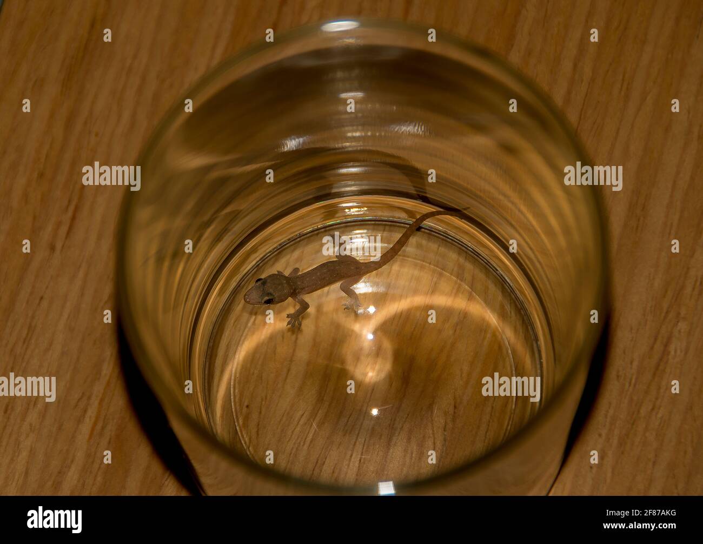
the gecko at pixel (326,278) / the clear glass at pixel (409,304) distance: 0.017 metres.
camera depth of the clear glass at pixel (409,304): 0.188 metres.
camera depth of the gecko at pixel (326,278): 0.194 metres.
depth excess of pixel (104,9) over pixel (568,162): 0.040 metres.
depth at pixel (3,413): 0.182 metres.
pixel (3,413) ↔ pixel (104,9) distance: 0.075 metres.
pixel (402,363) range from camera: 0.183 metres.
